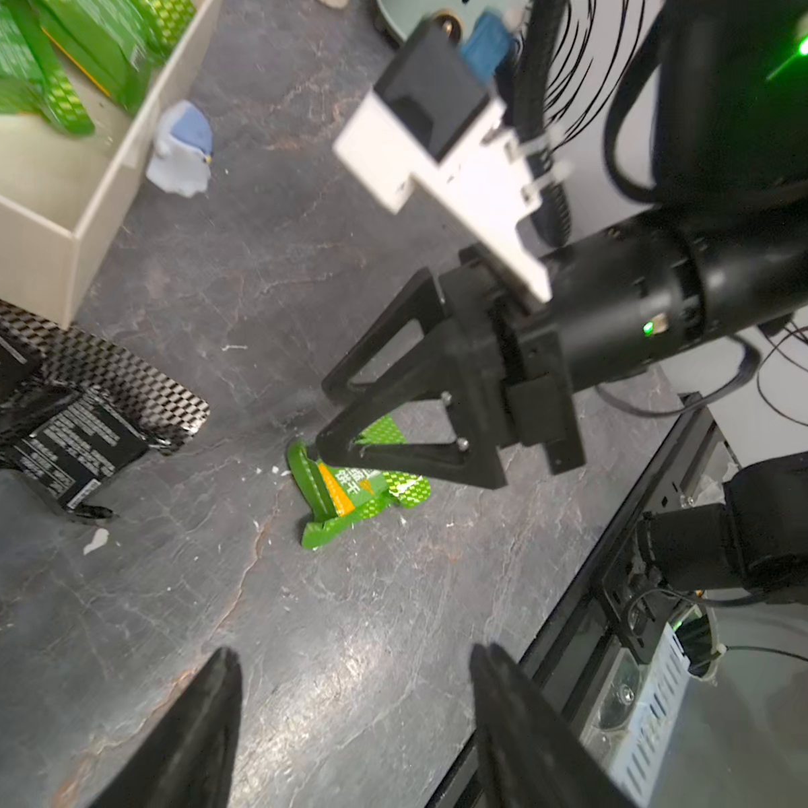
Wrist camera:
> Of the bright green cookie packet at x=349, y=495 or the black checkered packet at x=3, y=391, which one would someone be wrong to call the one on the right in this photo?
the black checkered packet
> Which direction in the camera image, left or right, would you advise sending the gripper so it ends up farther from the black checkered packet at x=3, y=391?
right
